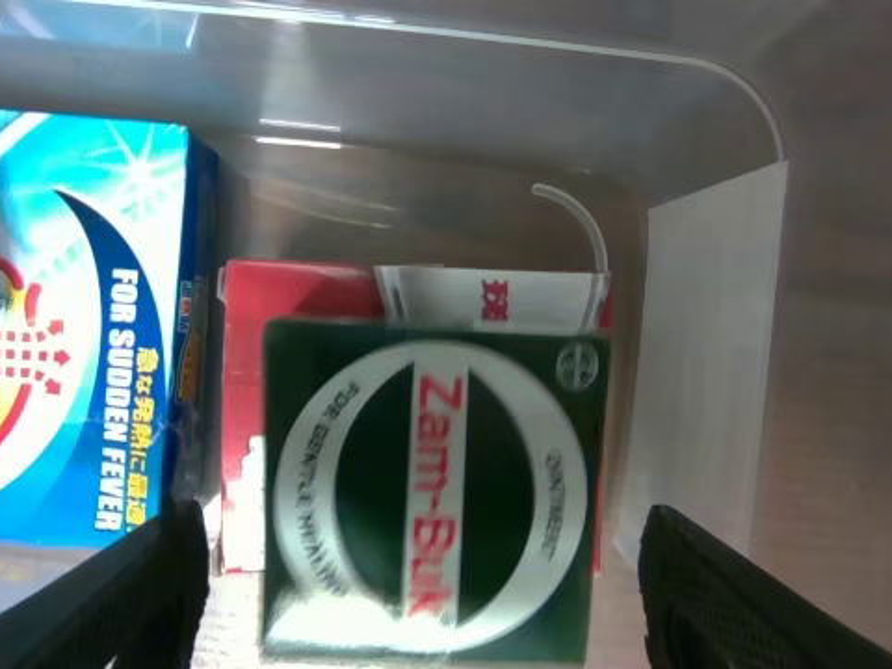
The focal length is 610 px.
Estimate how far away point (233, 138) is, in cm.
17.2
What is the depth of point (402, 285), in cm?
12.1
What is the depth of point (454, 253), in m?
0.171
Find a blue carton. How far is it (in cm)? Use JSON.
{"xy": [13, 420], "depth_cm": 14.3}
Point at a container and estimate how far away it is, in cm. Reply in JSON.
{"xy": [389, 112], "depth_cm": 15.8}
